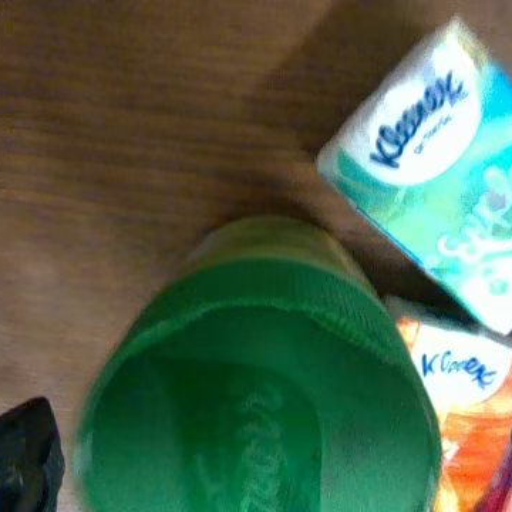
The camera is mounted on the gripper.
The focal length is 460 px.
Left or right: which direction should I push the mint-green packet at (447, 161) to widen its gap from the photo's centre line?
right
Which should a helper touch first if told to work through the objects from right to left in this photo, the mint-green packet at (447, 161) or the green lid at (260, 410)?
the mint-green packet
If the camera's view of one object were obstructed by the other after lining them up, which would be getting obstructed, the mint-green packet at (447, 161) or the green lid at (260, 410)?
the mint-green packet
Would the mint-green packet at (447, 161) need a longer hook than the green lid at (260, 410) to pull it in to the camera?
yes
